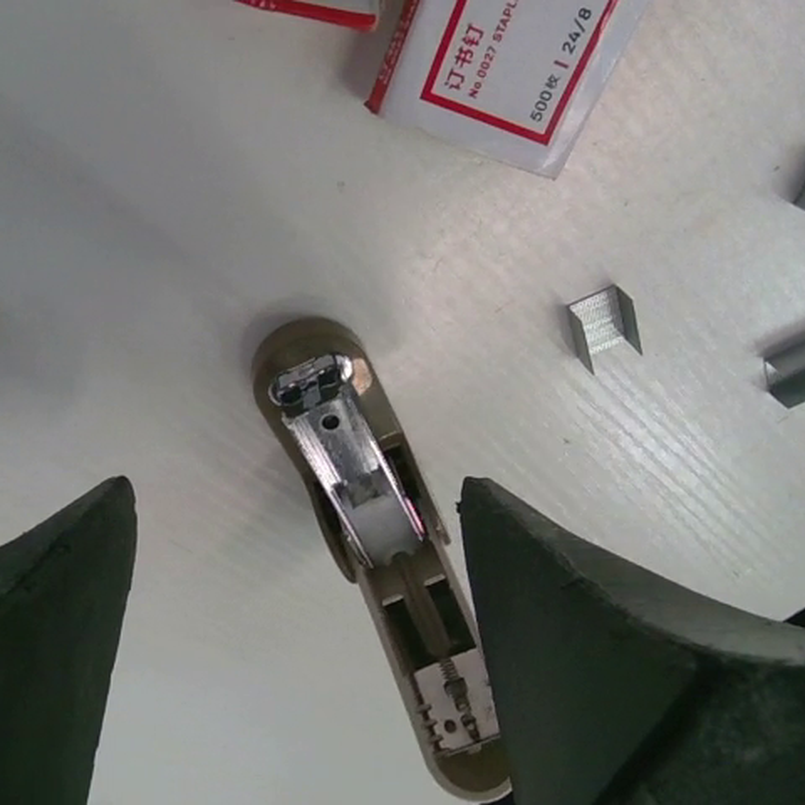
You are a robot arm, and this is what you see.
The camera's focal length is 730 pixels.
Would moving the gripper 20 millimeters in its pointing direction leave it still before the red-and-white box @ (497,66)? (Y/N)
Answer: Y.
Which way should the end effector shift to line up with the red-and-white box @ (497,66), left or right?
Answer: Going by the photo, right.
